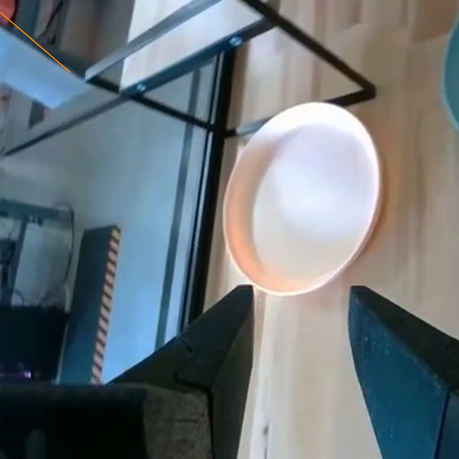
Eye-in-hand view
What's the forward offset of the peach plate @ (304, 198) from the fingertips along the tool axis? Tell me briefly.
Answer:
It's 0.303 m.
